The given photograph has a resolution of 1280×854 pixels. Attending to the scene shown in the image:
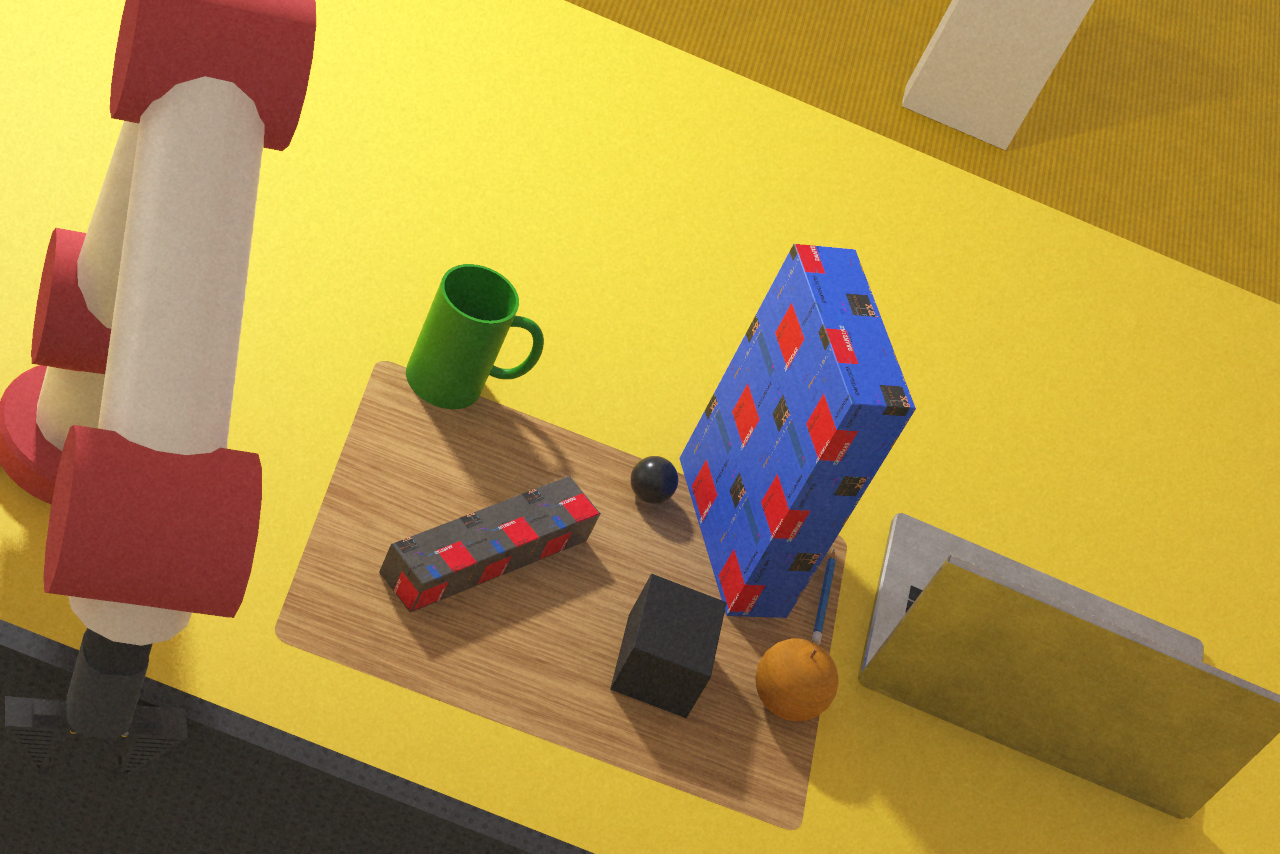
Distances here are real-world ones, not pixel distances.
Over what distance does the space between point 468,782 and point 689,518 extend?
38.5 cm

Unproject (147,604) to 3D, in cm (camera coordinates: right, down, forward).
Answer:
(-30.6, 11.0, 160.1)

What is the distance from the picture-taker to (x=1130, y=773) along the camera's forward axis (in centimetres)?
223.3

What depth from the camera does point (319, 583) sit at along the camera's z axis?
2113 millimetres

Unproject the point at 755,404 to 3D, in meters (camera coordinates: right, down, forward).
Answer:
(0.099, -0.019, 2.213)

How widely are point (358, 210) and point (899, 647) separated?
2.199ft

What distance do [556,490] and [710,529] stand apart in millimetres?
153

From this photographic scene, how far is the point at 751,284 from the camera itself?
255.5cm

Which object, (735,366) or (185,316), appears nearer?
(185,316)

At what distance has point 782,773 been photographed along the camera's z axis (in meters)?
2.146

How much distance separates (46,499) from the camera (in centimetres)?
206.5

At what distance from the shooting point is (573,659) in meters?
2.152

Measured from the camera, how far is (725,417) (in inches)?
89.27

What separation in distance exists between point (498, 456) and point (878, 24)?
8.239ft

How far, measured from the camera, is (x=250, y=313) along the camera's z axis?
2.292 meters

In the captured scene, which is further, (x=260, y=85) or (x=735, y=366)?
(x=735, y=366)

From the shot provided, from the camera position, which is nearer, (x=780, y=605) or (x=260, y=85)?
(x=260, y=85)
